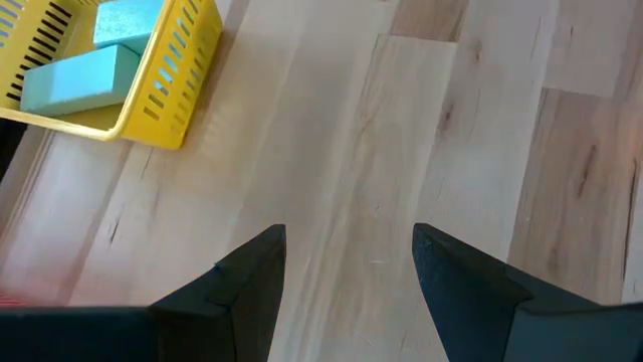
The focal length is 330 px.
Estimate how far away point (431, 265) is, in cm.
9.1
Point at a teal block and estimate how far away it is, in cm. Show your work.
Position in the image: (81, 83)
Edge pixels: (73, 58), (86, 108)
Size in pixels = √((86 − 73)² + (108 − 58)²) = 52 px
Physical size ≈ 3.1 cm
Depth = focal length × physical size ÷ size in pixels = 330 × 3.1 ÷ 52 = 19.7 cm
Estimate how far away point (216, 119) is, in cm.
19.8
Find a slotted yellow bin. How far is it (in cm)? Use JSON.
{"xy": [45, 26], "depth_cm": 22.6}
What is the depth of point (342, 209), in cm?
16.8
